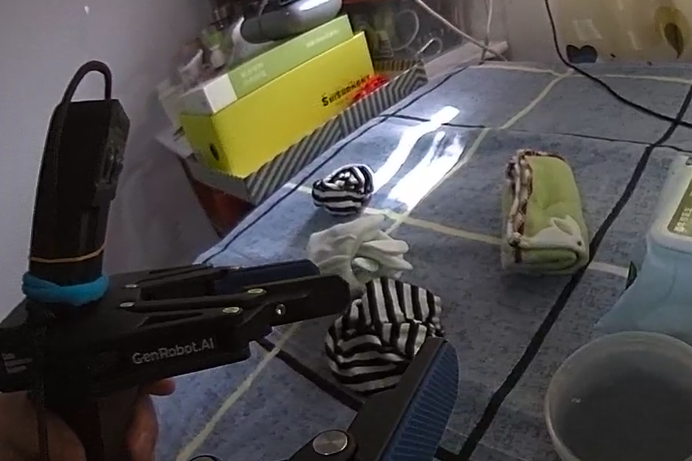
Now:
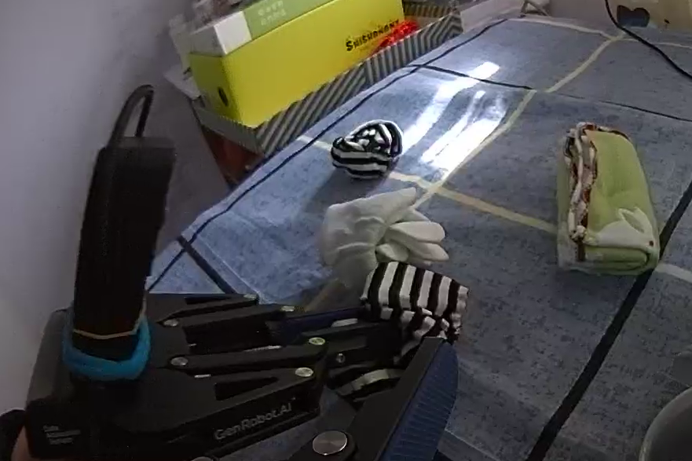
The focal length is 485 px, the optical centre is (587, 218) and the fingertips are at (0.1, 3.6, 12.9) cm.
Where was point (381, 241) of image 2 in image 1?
[355, 255]
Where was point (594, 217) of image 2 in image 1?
[529, 225]
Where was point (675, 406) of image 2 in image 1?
[580, 364]
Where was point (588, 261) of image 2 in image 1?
[525, 263]
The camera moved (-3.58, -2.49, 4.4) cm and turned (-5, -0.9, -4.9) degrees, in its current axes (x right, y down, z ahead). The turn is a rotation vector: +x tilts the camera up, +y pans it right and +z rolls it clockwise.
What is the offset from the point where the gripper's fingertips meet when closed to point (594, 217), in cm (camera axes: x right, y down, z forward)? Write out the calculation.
Match in image 1: (529, 225)
Lens distortion: small
With the camera's turn undone = (529, 225) rotated by (5, 0.9, 4.9) degrees = (538, 178)
Parallax in x = 538 − 594 = -56 px
Pixels from centre = 538 − 587 = -49 px
Depth = (focal length × move right − pixels from centre × move ahead) ÷ parallax = (485 × (-3.58) − (-49) × 4.4) ÷ (-56) = (-1736.3 − (-215.6)) ÷ (-56) = -1520.7 ÷ (-56) = 27.2 cm
Right of the camera = (x − centre x) × depth ÷ focal length = (594 − 587) × 27.2 ÷ 485 = 0.4 cm
Down from the camera = (y − centre y) × depth ÷ focal length = (217 − 218) × 27.2 ÷ 485 = -0.1 cm
Offset = (right, down, depth) − fingertips = (0.4, -0.1, 27.2) − (0.1, 3.6, 12.9) = (0.3, -3.7, 14.3) cm
Between the fingers? no
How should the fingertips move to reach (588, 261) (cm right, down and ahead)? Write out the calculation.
Match in image 1: (525, 263)
Lens distortion: small
With the camera's turn undone = (525, 263) rotated by (5, 0.9, 4.9) degrees = (531, 215)
Parallax in x = 531 − 588 = -57 px
Pixels from centre = 531 − 587 = -56 px
Depth = (focal length × move right − pixels from centre × move ahead) ÷ parallax = (485 × (-3.58) − (-56) × 4.4) ÷ (-57) = (-1736.3 − (-246.4)) ÷ (-57) = -1489.9 ÷ (-57) = 26.1 cm
Right of the camera = (x − centre x) × depth ÷ focal length = (588 − 587) × 26.1 ÷ 485 = 0.1 cm
Down from the camera = (y − centre y) × depth ÷ focal length = (261 − 218) × 26.1 ÷ 485 = 2.3 cm
Offset = (right, down, depth) − fingertips = (0.1, 2.3, 26.1) − (0.1, 3.6, 12.9) = (0.0, -1.3, 13.2) cm
Between the fingers? no
